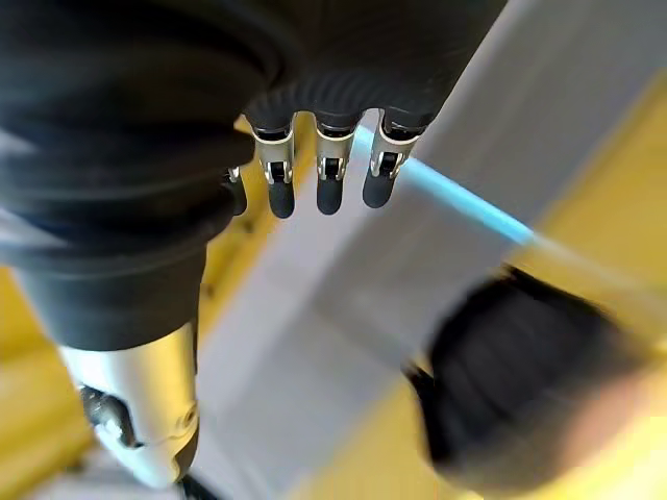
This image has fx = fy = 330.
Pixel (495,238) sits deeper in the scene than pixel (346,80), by 782 mm.
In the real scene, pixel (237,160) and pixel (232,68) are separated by 15 mm, point to point.
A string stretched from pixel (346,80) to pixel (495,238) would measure 906 mm.
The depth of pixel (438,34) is 67 mm.
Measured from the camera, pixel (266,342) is 1013 mm away.
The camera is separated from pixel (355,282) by 942 mm.
